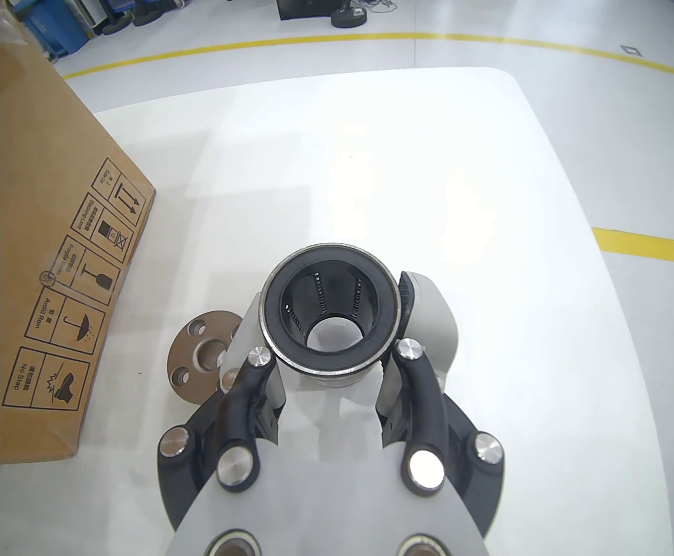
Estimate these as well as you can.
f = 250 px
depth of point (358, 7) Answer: Its depth is about 173.1 cm.
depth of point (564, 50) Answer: Its depth is about 137.9 cm.
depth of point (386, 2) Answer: Its depth is about 185.5 cm.
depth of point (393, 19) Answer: Its depth is about 170.9 cm.
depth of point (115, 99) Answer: Its depth is about 157.4 cm.
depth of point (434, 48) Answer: Its depth is about 147.7 cm.
